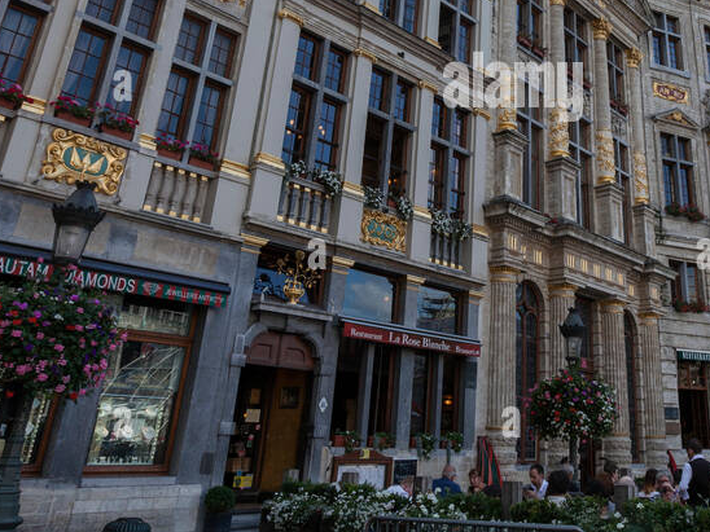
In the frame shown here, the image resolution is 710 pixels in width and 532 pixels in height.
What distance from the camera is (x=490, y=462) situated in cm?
1731

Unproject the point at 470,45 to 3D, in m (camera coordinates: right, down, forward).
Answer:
(3.27, -6.22, 20.69)

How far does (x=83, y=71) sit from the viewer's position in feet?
46.4

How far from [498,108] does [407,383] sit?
8132mm

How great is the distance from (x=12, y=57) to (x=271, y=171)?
4.73 metres

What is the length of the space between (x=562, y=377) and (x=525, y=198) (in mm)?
5591

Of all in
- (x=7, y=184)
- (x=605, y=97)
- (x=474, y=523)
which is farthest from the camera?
(x=605, y=97)

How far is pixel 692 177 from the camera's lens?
25875 millimetres

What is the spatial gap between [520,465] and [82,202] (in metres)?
12.9

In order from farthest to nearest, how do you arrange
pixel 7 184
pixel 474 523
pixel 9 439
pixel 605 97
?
pixel 605 97 > pixel 7 184 > pixel 9 439 > pixel 474 523

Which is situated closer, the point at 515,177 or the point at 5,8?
the point at 5,8

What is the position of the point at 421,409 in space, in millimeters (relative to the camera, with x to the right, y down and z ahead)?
(1614, 3148, 17672)

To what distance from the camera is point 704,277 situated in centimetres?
2462

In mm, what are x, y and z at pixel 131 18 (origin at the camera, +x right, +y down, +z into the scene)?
(-4081, -4687, 14825)

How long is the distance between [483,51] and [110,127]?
1105 cm

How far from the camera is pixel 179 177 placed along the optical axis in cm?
1467

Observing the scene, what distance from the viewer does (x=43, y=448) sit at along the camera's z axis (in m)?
13.0

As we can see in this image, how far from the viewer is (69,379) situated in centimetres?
973

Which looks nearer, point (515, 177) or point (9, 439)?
point (9, 439)

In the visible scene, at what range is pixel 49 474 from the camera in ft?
42.3

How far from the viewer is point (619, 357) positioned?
21.7 meters

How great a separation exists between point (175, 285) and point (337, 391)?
4.31 metres

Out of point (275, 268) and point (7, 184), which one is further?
point (275, 268)
